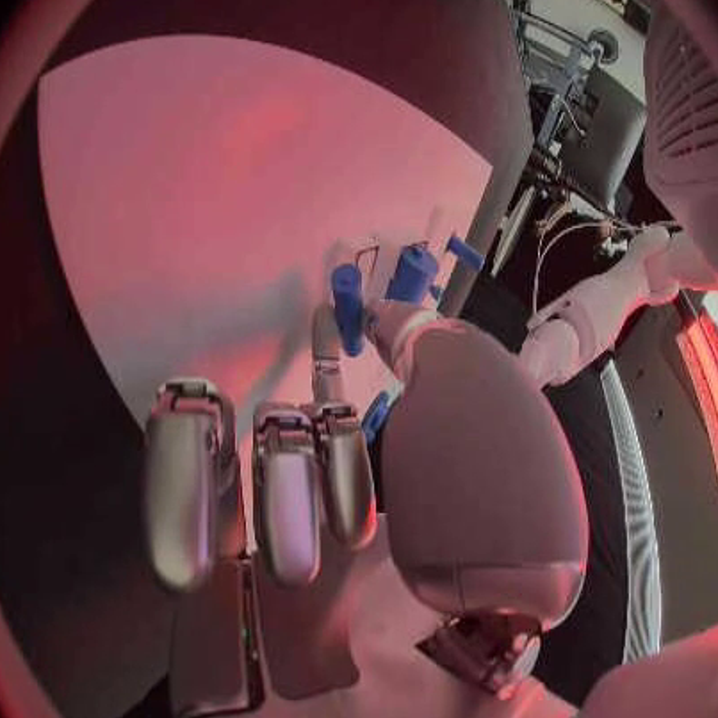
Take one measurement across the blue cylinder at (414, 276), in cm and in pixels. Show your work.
True size ≈ 2.4 cm
Endpoints: (396, 269), (431, 282)
Size in the image = sqrt((431 - 396)^2 + (282 - 269)^2) = 37 px
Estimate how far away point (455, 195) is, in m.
0.20
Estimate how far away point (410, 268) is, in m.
0.14
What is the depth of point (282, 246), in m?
0.09
